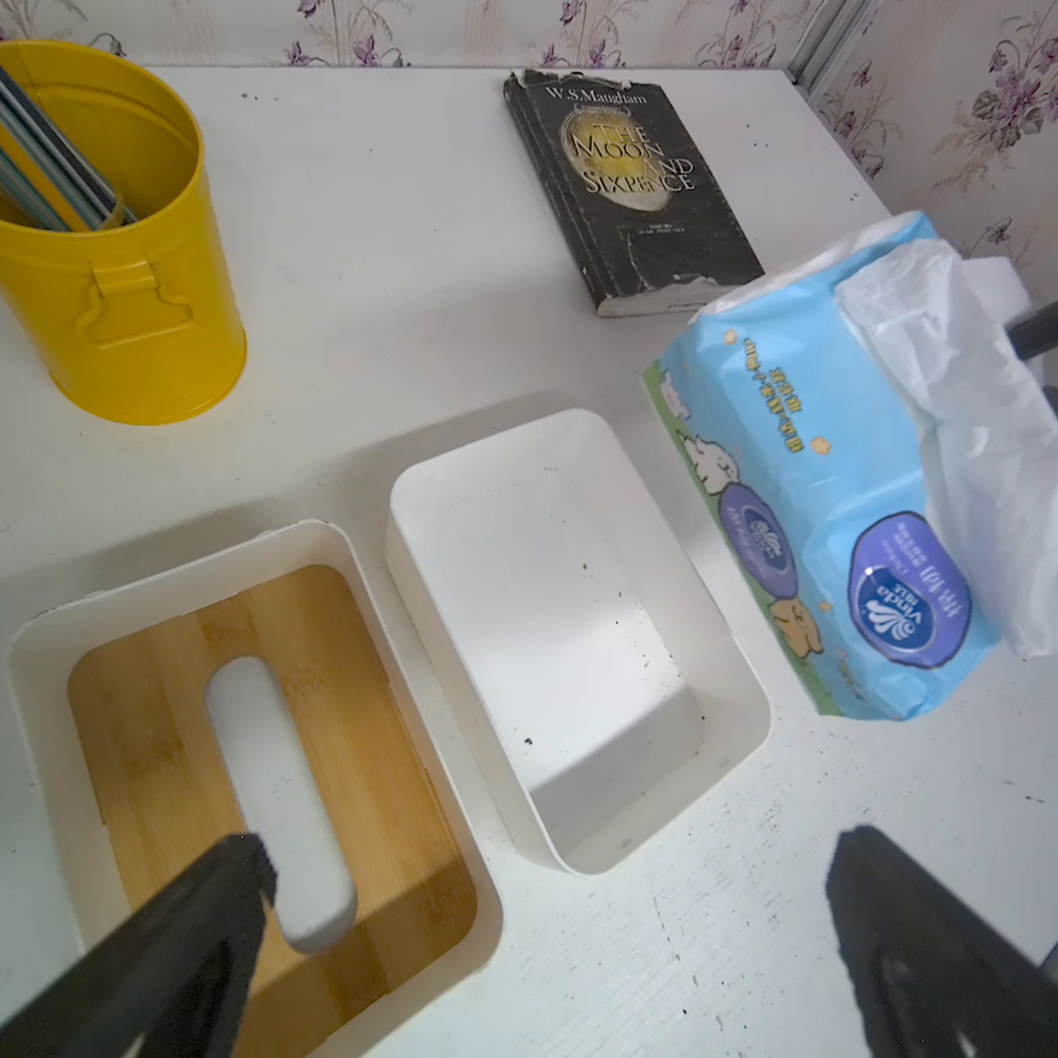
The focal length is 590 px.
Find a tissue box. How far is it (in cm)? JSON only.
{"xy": [778, 406], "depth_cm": 17.7}
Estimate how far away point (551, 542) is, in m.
0.342
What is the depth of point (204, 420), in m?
0.311
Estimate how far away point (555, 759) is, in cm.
29.7
